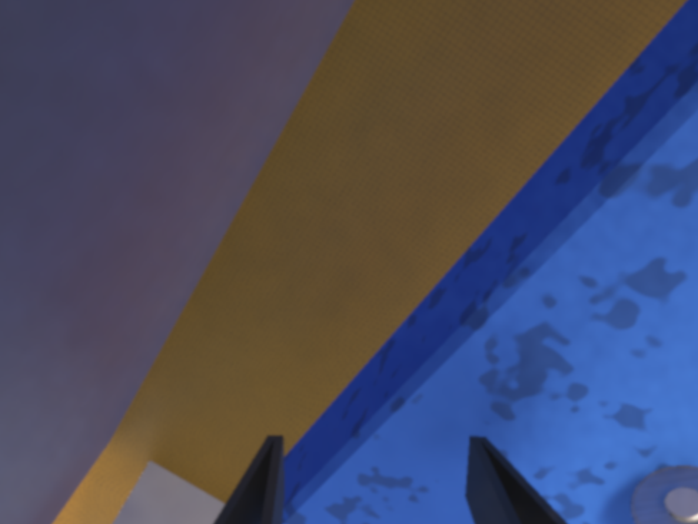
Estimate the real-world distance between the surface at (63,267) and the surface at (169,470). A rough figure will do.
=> 1211 mm
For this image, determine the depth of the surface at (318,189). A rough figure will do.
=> 885 mm
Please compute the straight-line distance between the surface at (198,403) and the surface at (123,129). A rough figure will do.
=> 1050 mm
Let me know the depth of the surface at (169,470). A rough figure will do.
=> 1318 mm
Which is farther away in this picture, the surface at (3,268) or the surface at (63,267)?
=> the surface at (63,267)
